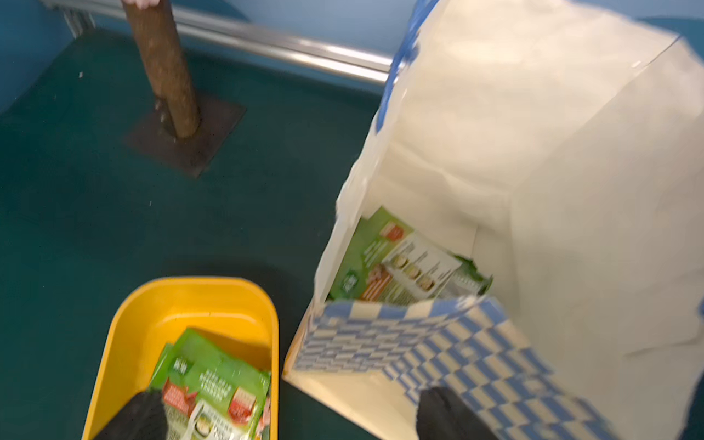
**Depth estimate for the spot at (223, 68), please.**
approx. 642 millimeters

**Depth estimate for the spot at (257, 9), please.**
approx. 575 millimeters

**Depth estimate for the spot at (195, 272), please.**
approx. 446 millimeters

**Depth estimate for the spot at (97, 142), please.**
approx. 529 millimeters

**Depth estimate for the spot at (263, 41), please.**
approx. 581 millimeters

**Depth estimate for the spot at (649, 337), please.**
approx. 239 millimeters

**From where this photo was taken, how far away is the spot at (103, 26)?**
approx. 664 millimeters

